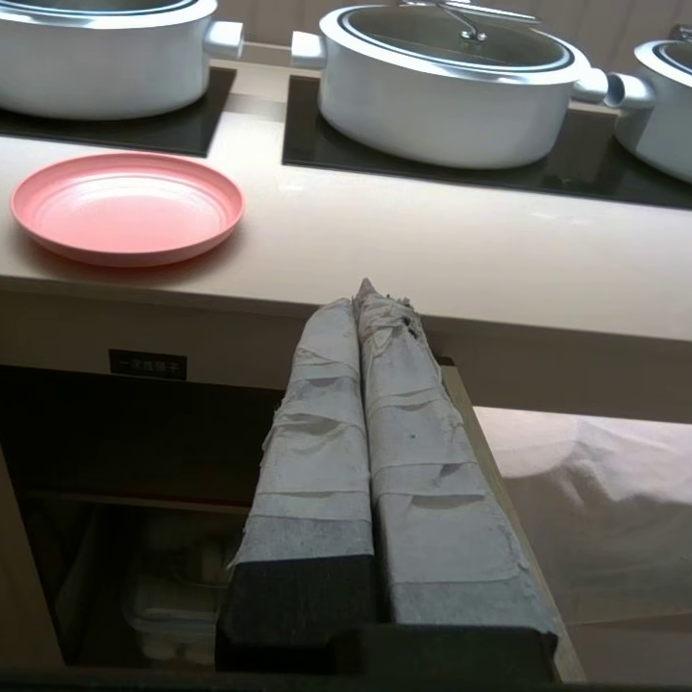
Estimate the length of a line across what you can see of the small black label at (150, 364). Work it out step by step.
Real size ≈ 6.7 cm
Opposite edges: (108, 361), (187, 368)
Size in pixels = √((187 - 108)² + (368 - 361)²) = 79 px
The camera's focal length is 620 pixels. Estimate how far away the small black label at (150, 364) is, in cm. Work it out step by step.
Depth = focal length × real size / size in pixels = 620 × 6.7 / 79 = 52.6 cm
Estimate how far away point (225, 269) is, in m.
0.501
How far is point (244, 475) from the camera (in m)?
0.823
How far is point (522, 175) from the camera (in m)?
0.727
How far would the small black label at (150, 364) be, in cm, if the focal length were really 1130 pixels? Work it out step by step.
Depth = focal length × real size / size in pixels = 1130 × 6.7 / 79 = 95.8 cm
